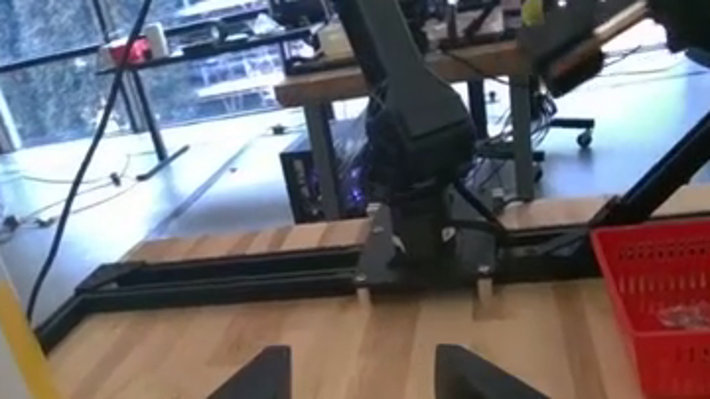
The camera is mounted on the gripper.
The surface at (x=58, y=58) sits 4.95 m from the camera.
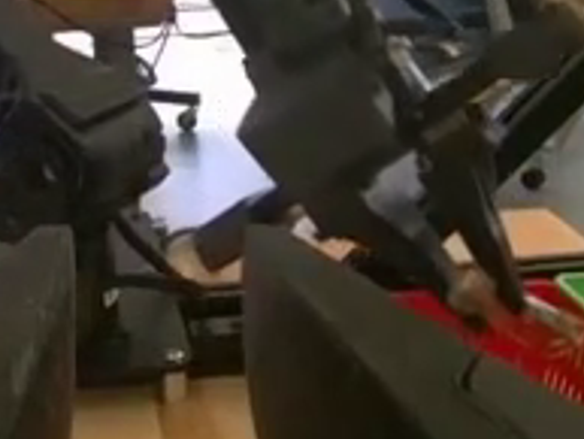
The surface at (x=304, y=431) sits 0.09 m from the camera.
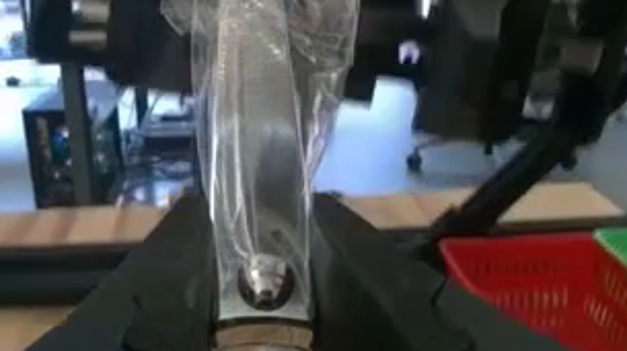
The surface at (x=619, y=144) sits 3.32 m from the camera.
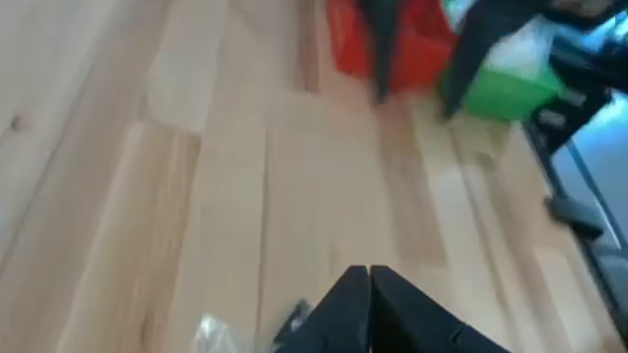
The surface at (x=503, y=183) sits 0.41 m from the camera.
